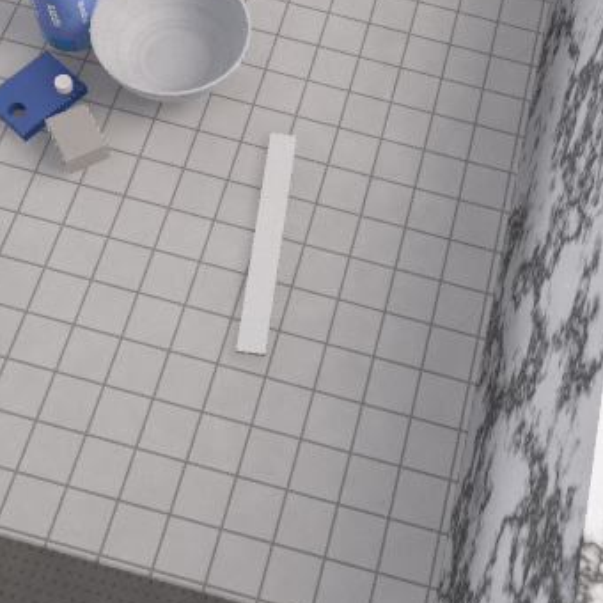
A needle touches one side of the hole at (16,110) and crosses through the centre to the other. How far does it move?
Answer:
1.7 cm
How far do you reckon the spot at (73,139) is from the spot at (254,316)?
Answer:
24.1 cm
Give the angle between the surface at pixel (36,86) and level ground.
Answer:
0°
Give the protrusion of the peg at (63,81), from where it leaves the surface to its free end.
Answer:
1.0 cm
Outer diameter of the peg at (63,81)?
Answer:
1.6 cm
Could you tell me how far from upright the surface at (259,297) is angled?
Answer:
90°
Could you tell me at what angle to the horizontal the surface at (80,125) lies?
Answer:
0°
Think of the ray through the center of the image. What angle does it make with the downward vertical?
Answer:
20°
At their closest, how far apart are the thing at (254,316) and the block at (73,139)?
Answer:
15.0 cm
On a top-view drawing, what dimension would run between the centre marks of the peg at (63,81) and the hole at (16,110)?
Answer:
5.1 cm
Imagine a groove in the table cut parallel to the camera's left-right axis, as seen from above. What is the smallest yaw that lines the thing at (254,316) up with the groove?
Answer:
83°
